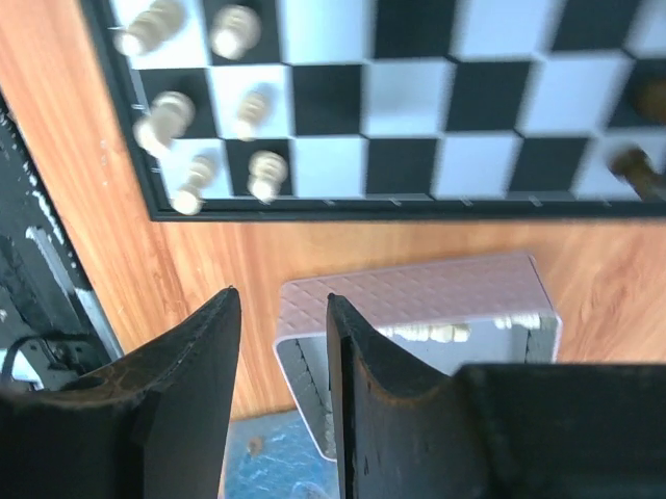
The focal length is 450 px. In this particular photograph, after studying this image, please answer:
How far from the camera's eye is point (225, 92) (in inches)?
8.06

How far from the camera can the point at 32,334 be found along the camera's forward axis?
35.4 centimetres

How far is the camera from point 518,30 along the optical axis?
18.7 centimetres

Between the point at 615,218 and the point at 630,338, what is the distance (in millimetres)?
143

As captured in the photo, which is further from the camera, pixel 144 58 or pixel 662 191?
pixel 662 191

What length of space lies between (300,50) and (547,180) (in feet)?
0.458

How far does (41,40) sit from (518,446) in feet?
0.865

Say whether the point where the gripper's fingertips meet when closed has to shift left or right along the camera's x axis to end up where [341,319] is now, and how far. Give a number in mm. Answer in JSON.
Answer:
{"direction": "right", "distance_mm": 19}

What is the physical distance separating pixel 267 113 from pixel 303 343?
7.73 inches

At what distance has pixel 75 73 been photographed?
0.717ft

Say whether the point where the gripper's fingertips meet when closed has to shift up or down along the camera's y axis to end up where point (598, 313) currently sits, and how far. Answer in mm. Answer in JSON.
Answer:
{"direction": "down", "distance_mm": 28}

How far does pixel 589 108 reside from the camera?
20.9 cm

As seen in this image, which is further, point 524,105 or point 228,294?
point 524,105

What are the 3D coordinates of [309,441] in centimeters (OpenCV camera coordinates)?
(-2.1, 16.6, 38.7)

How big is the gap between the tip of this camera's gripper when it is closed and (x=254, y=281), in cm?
17.0

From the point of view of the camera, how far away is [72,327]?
13.98 inches

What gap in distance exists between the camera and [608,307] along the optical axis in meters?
0.323

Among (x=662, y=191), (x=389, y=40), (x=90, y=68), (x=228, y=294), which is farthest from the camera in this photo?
(x=662, y=191)

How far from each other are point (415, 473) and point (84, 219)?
0.291 meters

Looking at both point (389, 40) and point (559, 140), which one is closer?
point (389, 40)

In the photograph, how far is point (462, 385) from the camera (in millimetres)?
36

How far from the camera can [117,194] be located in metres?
0.267

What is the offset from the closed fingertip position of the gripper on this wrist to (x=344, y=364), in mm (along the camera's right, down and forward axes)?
(20, 6, -57)

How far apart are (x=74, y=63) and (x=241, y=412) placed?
33.6cm

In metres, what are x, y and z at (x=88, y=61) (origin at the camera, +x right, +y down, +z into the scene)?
(-0.123, -0.095, 0.215)

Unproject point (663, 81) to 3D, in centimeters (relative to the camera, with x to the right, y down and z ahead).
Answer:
(14.1, -7.2, 20.1)

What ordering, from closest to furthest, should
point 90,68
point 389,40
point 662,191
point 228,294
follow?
1. point 228,294
2. point 389,40
3. point 90,68
4. point 662,191
